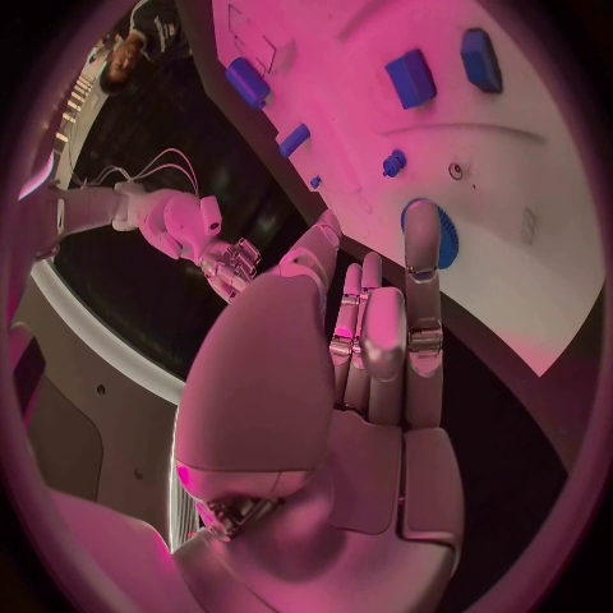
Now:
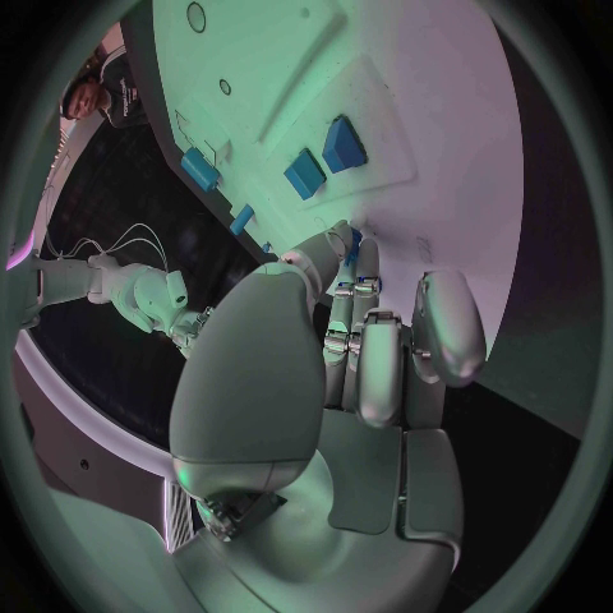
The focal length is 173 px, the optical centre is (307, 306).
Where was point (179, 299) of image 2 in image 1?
[212, 226]
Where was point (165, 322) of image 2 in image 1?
[195, 249]
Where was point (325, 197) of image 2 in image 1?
[423, 120]
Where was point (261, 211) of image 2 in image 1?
[318, 134]
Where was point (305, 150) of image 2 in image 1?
[416, 51]
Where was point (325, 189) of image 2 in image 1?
[429, 108]
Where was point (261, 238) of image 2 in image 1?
[310, 170]
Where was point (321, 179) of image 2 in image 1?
[429, 92]
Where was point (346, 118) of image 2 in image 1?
moved
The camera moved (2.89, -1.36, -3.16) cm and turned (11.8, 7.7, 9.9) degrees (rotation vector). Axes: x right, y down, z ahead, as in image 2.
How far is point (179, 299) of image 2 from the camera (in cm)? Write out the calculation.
Same point in image 1: (212, 226)
Lens distortion: too large to triangulate
Depth: about 29.3 cm
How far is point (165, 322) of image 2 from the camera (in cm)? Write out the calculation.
Same point in image 1: (195, 249)
Lens distortion: too large to triangulate
Depth: about 28.9 cm
